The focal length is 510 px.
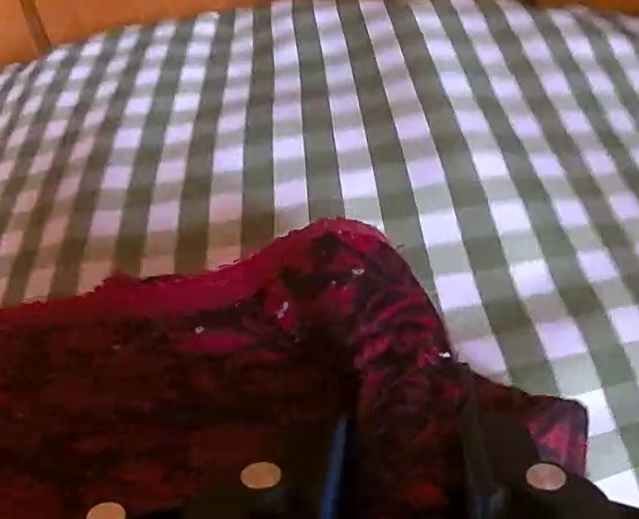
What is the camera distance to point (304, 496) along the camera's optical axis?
7.6cm

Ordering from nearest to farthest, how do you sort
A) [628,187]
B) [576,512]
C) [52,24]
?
[576,512]
[628,187]
[52,24]

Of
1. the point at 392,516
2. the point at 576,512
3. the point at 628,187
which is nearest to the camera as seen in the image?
the point at 576,512

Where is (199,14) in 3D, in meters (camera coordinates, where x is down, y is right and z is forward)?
(-0.189, -0.100, 0.360)

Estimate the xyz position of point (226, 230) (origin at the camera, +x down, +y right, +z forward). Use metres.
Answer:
(-0.012, -0.040, 0.214)

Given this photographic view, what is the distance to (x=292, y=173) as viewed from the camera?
0.231 metres

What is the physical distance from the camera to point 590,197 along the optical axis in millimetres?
206

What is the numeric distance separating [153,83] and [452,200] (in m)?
0.205

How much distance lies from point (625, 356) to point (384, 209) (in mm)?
113

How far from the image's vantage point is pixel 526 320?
0.171m

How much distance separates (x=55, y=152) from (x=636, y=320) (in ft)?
1.021

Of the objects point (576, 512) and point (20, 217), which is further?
point (20, 217)

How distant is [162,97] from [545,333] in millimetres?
248

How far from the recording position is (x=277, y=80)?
281mm

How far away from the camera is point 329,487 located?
7.8cm

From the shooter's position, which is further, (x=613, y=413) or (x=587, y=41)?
(x=587, y=41)

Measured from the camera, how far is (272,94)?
0.901 feet

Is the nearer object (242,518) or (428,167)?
(242,518)

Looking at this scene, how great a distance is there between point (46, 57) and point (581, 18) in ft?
1.334

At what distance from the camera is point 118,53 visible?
332 mm

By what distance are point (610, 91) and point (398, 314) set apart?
8.58 inches

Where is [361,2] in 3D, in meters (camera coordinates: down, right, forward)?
(-0.177, 0.024, 0.320)

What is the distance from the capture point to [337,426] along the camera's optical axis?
9.3 centimetres
